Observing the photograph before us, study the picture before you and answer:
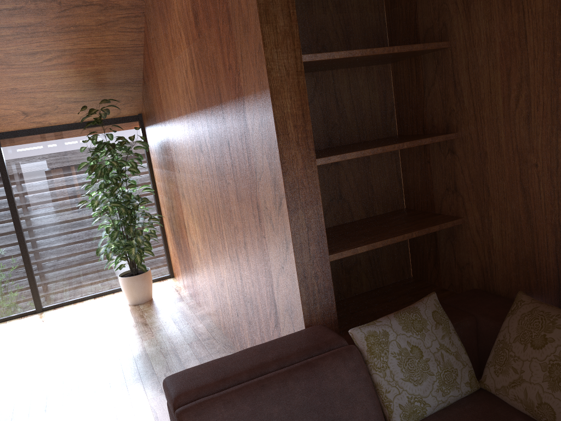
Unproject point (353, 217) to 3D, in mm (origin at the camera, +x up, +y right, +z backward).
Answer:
(-20, 321, -2411)

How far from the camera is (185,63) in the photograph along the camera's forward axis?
2662 mm

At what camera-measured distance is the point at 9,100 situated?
144 inches

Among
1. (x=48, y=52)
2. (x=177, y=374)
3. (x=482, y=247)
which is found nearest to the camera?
(x=177, y=374)

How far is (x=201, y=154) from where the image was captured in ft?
9.06

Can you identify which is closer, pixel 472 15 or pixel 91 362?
pixel 472 15

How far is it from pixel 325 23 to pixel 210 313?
2151mm

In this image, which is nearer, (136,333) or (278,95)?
(278,95)

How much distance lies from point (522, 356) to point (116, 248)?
10.9ft

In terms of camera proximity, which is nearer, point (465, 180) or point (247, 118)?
point (247, 118)

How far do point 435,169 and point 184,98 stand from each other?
4.88 ft

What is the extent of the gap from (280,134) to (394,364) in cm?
88

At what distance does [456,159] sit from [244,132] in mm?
933

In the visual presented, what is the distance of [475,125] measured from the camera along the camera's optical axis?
199 centimetres

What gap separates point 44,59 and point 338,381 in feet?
10.2

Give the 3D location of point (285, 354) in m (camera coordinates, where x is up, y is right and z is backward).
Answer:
(-0.47, -0.01, -1.62)

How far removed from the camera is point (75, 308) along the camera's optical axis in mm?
4181

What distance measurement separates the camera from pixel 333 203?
235cm

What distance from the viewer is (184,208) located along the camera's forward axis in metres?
3.53

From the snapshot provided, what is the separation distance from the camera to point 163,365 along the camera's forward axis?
2.90 metres

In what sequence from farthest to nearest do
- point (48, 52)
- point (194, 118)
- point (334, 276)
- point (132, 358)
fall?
point (48, 52) → point (132, 358) → point (194, 118) → point (334, 276)

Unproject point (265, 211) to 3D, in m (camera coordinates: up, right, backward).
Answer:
(0.01, -0.09, -2.01)

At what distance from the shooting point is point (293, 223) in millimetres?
1811
